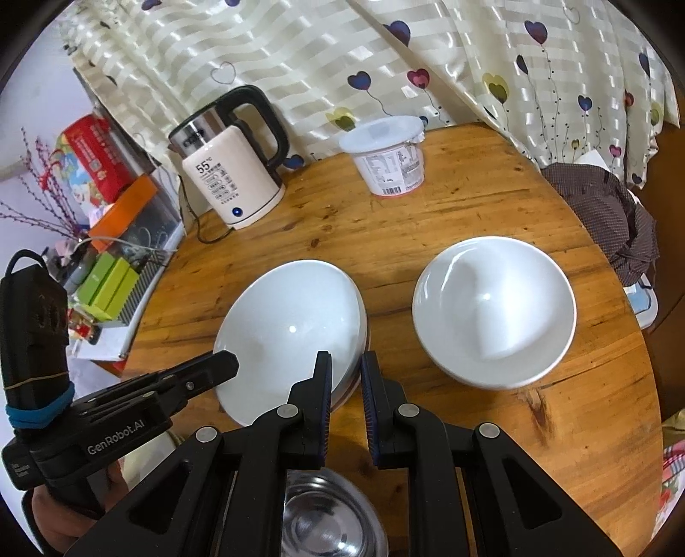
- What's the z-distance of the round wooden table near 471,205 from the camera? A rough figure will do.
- 28 centimeters or so.
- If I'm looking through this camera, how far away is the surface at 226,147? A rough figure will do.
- 36 centimeters or so.
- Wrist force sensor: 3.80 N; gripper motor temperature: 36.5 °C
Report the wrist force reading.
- The wrist force reading is 3.80 N.
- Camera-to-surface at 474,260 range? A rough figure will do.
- Close to 18 centimeters.
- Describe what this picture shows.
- A gripper with black jaws reaches over a wooden table holding white bowls, an electric kettle and a lidded tub, with a patterned curtain behind.
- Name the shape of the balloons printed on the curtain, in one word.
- Heart
